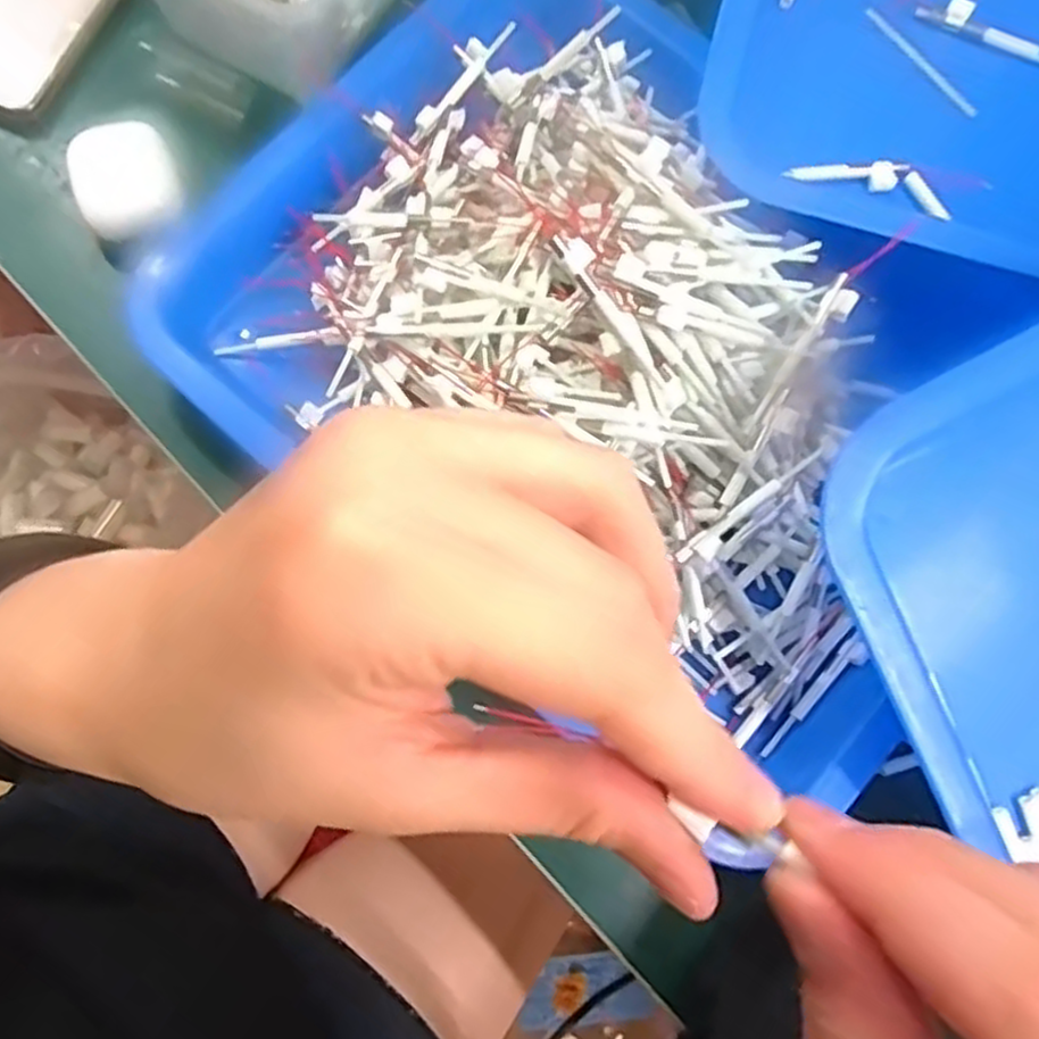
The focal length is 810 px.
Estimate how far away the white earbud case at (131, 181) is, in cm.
35.4
